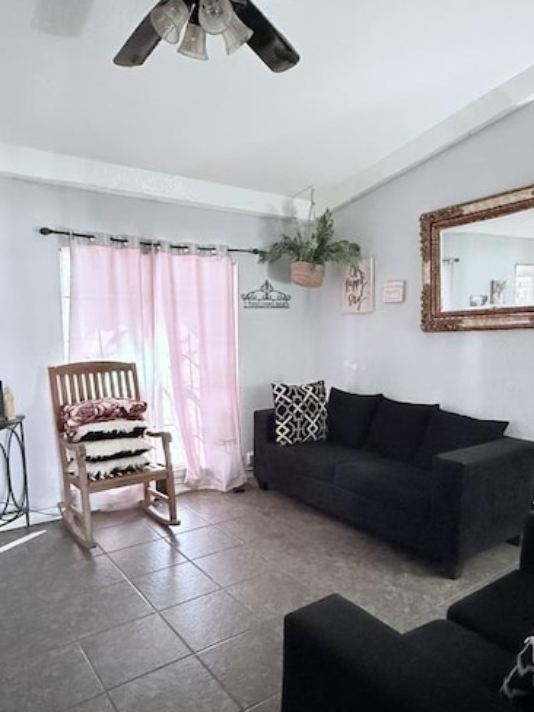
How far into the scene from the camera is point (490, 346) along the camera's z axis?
10.1 ft

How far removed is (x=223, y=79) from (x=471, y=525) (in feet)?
8.58

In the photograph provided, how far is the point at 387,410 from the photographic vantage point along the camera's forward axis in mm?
3488

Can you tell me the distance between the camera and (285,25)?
2275 mm

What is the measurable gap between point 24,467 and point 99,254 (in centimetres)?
150

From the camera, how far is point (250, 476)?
13.4ft

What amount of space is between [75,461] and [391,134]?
9.88ft

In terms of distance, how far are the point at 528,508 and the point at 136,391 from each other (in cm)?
262

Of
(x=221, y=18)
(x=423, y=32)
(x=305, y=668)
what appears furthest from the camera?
(x=423, y=32)

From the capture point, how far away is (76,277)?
3.24 metres

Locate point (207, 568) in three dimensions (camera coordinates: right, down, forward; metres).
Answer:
(-0.32, 1.16, 2.48)

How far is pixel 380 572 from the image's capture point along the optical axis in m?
2.44

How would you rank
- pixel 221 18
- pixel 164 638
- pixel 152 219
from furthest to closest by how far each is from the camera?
1. pixel 152 219
2. pixel 164 638
3. pixel 221 18

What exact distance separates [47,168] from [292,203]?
1938 mm

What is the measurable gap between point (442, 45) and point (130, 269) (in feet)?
7.34

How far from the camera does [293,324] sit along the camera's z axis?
172 inches

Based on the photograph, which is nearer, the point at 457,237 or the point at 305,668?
the point at 305,668

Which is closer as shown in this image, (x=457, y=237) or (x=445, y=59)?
(x=445, y=59)

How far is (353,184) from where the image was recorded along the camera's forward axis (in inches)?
156

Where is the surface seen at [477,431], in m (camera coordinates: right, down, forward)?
(1.28, 0.48, 2.92)

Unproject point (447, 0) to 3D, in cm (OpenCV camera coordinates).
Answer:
(76, -149, 221)

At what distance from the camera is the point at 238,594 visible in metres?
2.22

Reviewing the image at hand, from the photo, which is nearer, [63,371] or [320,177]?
[63,371]
